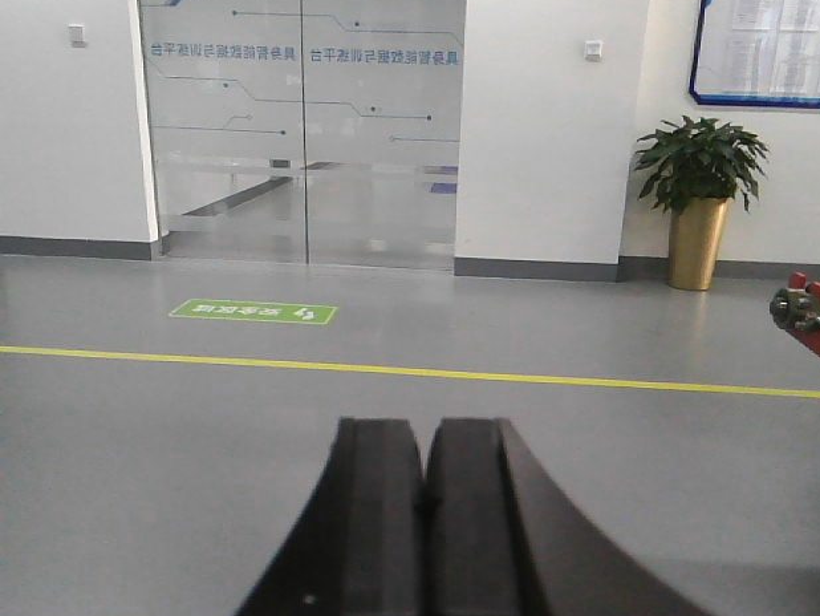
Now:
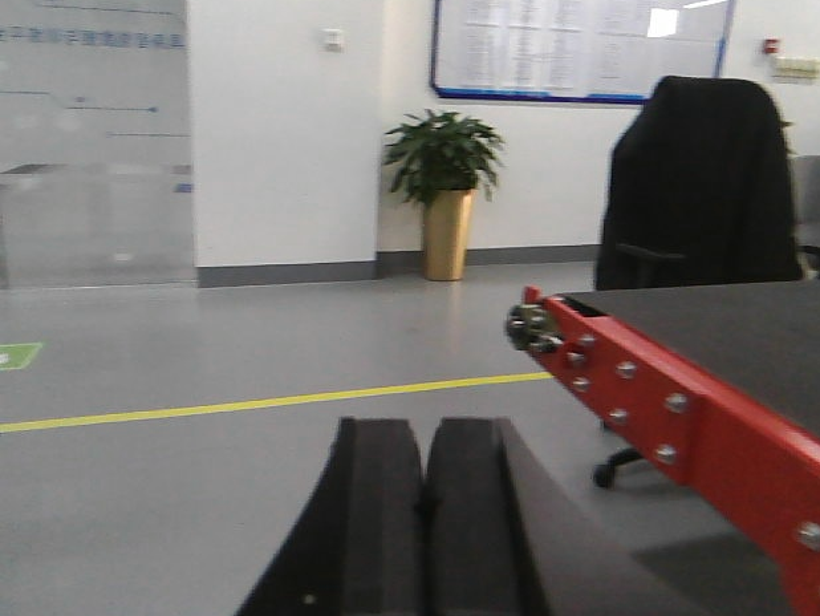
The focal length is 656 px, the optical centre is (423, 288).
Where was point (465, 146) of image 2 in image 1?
[723, 153]
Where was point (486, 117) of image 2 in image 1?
[748, 124]
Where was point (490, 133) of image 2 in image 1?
[753, 140]
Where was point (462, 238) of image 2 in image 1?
[713, 248]
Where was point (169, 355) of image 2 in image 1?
[426, 327]
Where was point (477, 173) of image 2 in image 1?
[735, 181]
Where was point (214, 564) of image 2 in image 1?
hidden
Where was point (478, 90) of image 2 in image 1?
[741, 97]
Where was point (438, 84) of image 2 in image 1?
[697, 90]
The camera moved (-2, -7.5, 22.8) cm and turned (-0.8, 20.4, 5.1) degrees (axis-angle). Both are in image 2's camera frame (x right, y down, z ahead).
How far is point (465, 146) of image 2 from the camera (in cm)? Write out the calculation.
Match in image 1: (723, 153)
Lens distortion: small
Without the rotation = (723, 153) rotated by (0.8, -20.4, -5.1) degrees = (460, 141)
Parallax in x = 460 - 465 = -5 px, too small to triangulate
Depth by eye ≈ 344.3 cm
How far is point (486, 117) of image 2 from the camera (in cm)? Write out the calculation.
Match in image 1: (748, 124)
Lens distortion: small
Without the rotation = (748, 124) rotated by (0.8, -20.4, -5.1) degrees = (478, 115)
Parallax in x = 478 - 486 = -8 px, too small to triangulate
Depth by eye ≈ 385.7 cm
